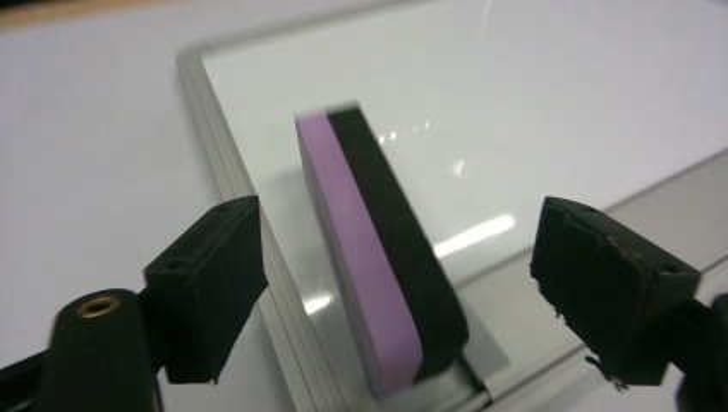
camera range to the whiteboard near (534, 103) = 240 mm.
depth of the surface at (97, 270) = 180 mm.
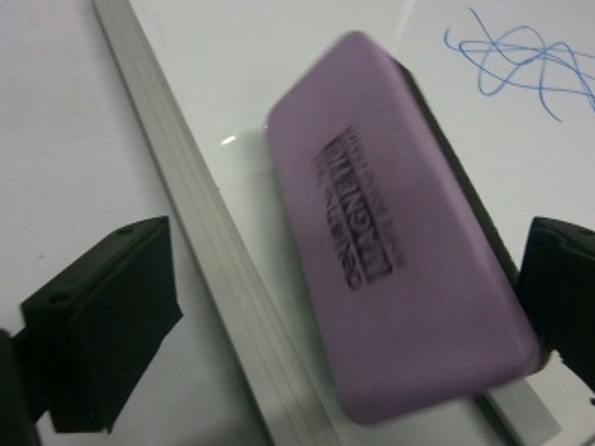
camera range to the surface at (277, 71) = 202 mm.
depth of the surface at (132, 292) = 81 mm.
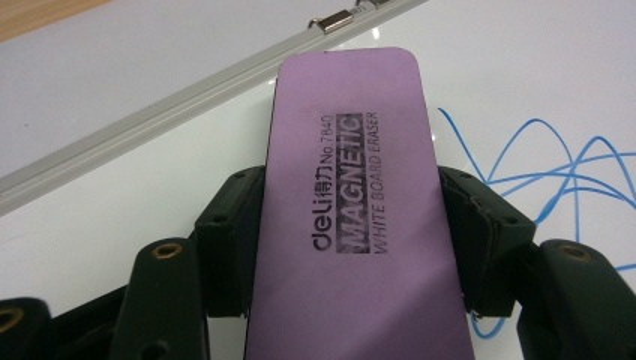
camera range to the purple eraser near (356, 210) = 83 mm.
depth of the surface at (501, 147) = 135 mm.
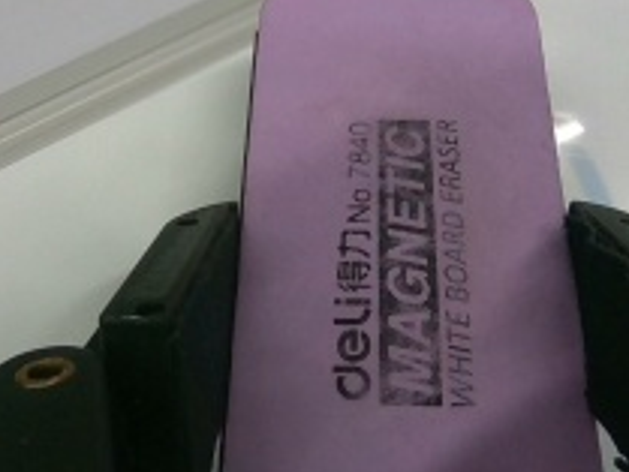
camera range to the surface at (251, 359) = 83 mm.
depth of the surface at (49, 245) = 135 mm.
